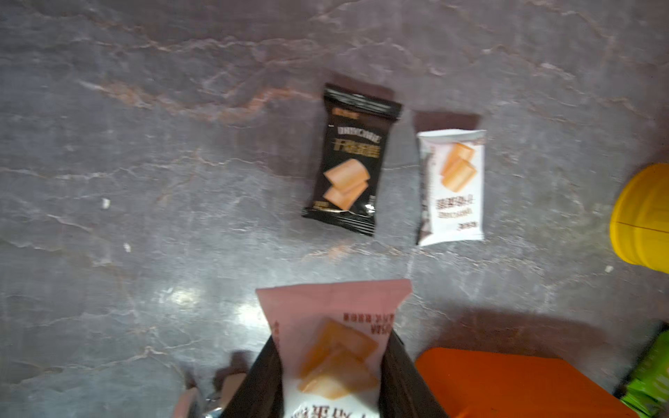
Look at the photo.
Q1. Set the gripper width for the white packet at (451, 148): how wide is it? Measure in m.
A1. approx. 0.046 m

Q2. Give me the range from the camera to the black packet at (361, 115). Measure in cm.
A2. approx. 15.0 cm

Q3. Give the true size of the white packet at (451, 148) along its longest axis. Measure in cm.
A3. approx. 7.7 cm

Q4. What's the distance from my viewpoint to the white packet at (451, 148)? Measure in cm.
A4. approx. 16.6 cm

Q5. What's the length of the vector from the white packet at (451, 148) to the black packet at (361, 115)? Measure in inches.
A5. approx. 2.7 in

